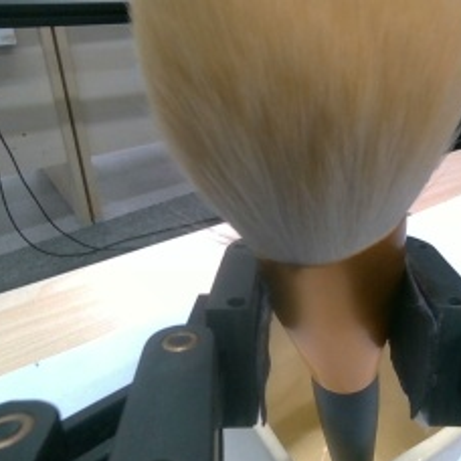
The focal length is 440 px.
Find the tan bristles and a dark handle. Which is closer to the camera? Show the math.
Tan bristles: at (312, 122), depth ≈ 5.5 cm
Dark handle: at (352, 429), depth ≈ 10.4 cm
Depths: 5.5 < 10.4
Closer: tan bristles
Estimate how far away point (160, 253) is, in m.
0.389
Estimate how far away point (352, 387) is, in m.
0.096
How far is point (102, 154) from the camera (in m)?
1.411
